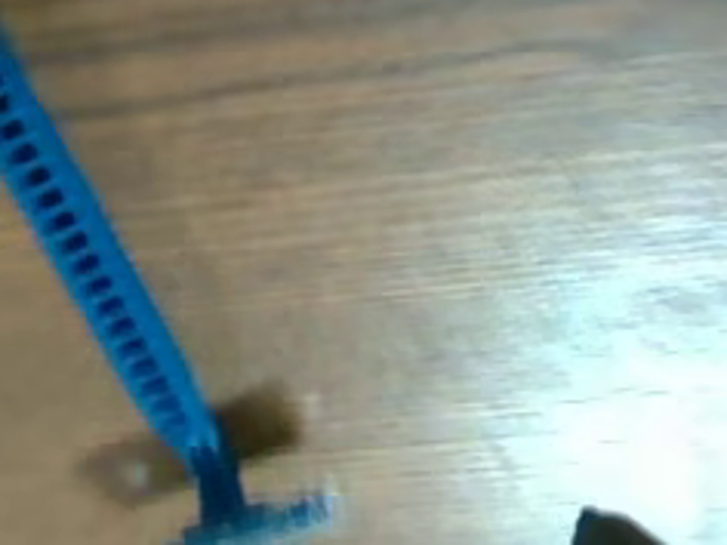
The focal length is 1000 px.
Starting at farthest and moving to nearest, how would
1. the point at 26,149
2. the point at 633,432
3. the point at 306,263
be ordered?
1. the point at 633,432
2. the point at 306,263
3. the point at 26,149

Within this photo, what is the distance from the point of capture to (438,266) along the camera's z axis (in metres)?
0.187

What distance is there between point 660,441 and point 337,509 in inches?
2.53

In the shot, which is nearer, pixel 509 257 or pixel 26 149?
pixel 26 149

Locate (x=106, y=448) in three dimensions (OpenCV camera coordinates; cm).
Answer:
(-5.1, 3.5, 19.6)

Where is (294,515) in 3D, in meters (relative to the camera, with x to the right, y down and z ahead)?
(-0.014, 0.046, 0.192)

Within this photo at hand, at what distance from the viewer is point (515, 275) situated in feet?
0.622

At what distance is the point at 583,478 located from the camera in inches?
8.36

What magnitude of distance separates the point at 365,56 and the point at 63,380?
8.3 cm

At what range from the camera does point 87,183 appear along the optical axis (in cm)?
17.0

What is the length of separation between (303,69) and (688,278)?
81 mm

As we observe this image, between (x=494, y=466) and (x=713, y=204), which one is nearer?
(x=713, y=204)

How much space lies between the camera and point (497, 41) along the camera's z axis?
169mm

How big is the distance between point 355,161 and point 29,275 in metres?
0.063

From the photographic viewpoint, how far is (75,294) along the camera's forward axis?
17.0 cm

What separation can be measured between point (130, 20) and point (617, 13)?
79 mm

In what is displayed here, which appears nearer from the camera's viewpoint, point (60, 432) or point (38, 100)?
point (38, 100)

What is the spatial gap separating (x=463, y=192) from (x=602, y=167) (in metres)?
0.024

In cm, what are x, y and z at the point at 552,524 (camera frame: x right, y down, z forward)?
(3.7, 5.1, 21.7)

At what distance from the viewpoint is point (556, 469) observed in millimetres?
211

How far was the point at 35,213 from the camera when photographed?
0.162 m

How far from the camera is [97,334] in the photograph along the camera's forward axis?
0.569 feet

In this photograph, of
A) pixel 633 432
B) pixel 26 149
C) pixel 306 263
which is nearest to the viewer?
pixel 26 149
